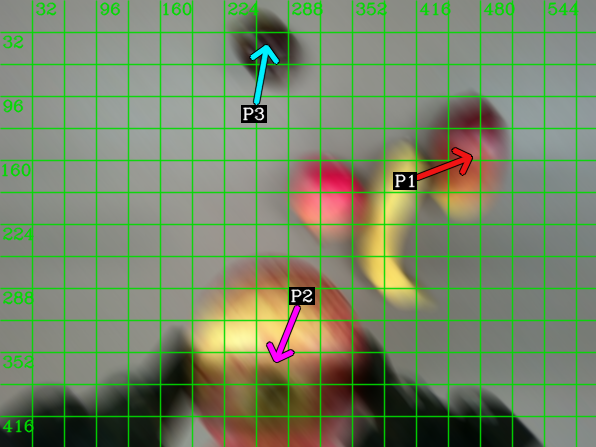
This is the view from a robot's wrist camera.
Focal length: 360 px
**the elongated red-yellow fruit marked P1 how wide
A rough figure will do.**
My estimate is 0.07 metres.

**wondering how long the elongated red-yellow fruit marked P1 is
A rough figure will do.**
I'd say 0.11 metres.

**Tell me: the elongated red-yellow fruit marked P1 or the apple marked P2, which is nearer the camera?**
The apple is nearer.

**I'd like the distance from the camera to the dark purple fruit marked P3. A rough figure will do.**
The dark purple fruit marked P3 sits about 0.37 metres away.

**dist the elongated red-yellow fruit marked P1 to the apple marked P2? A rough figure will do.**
roughly 0.34 metres

